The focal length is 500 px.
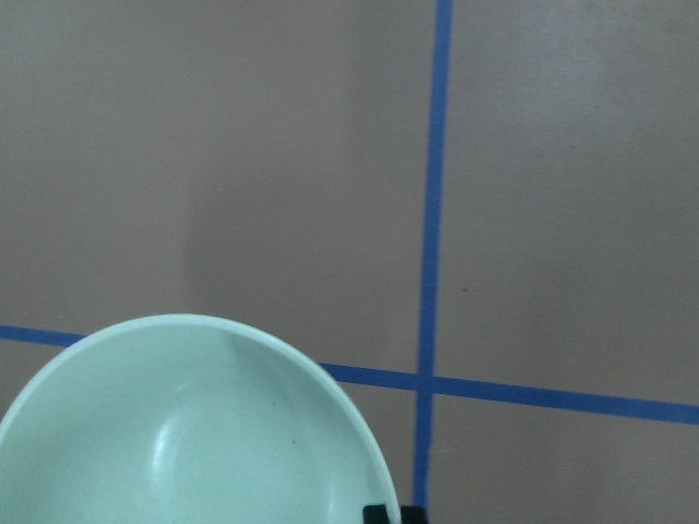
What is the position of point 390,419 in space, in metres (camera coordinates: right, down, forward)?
(0.024, 0.095, 0.299)

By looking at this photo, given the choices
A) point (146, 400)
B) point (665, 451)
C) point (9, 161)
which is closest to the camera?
point (146, 400)

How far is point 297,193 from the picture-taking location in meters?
0.326

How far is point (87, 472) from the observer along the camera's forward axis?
0.617 ft

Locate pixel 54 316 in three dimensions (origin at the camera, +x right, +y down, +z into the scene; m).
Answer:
(-0.215, 0.041, 0.366)

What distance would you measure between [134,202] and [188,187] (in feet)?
0.141

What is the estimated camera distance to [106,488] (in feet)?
0.625

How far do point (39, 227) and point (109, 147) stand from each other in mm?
82

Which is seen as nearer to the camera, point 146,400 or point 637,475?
point 146,400

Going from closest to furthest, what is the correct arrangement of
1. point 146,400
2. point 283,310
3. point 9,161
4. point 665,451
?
point 146,400 → point 665,451 → point 283,310 → point 9,161

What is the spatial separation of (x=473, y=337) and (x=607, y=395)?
76 millimetres

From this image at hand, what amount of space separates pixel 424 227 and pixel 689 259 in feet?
0.466

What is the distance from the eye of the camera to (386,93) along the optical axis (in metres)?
0.316

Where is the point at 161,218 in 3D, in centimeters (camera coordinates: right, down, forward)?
(-13.1, -2.9, 35.0)

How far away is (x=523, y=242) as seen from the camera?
11.38 inches

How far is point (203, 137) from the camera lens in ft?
1.136

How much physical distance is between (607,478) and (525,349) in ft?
0.254

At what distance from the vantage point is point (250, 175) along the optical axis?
33.5cm

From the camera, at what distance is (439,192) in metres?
0.303

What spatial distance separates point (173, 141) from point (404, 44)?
0.170 meters

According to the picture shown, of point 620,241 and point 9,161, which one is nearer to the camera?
point 620,241

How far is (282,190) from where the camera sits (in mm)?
329

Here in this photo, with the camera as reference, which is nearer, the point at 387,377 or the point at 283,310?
the point at 387,377
